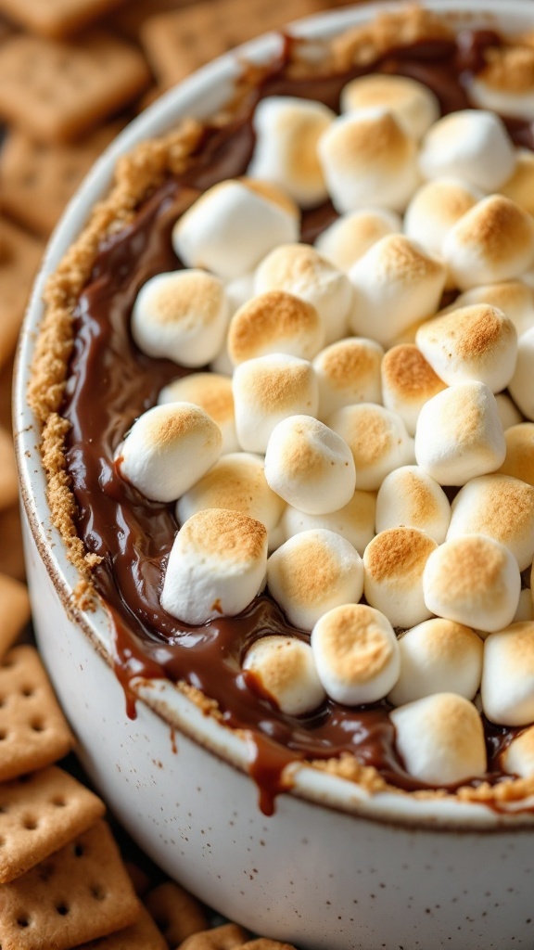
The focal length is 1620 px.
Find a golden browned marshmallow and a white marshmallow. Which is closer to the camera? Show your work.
Golden browned marshmallow: at (398, 574), depth ~ 31.0 cm
White marshmallow: at (234, 227), depth ~ 35.6 cm
Depths: 31.0 < 35.6
Closer to the camera: golden browned marshmallow
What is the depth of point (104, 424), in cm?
33.6
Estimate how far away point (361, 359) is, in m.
0.34
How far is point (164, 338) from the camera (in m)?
0.35
